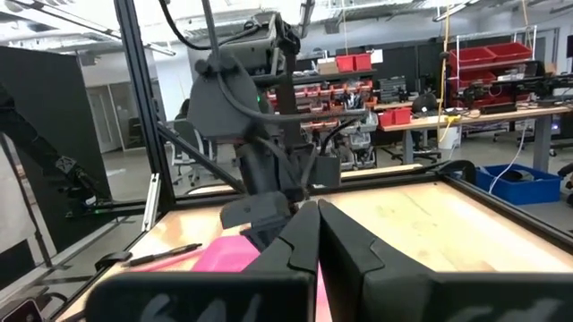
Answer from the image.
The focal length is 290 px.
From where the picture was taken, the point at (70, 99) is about 7.7ft away.
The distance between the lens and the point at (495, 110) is 7.6ft.
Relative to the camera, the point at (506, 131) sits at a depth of 12.4ft.
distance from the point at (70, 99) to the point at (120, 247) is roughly 7.7ft
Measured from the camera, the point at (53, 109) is 7.1ft away.
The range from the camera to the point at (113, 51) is 14.2ft.
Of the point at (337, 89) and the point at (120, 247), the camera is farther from the point at (337, 89).
